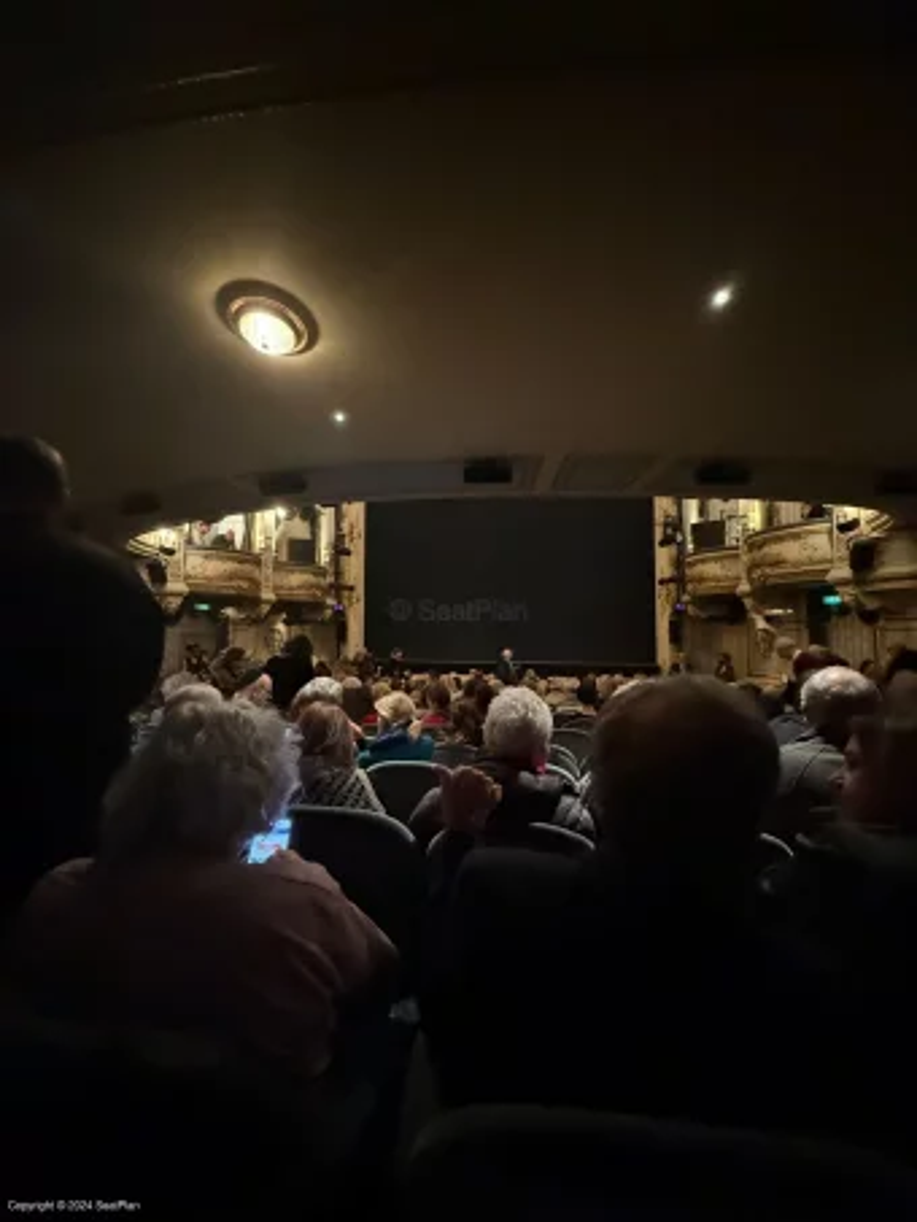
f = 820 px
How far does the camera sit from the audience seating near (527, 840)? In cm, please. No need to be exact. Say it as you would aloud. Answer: two hundred fifty-two centimetres
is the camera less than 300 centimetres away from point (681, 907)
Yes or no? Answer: yes
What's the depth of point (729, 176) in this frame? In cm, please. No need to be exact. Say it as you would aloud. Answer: two hundred sixty centimetres
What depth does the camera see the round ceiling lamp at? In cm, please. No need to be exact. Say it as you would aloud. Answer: three hundred thirty-six centimetres
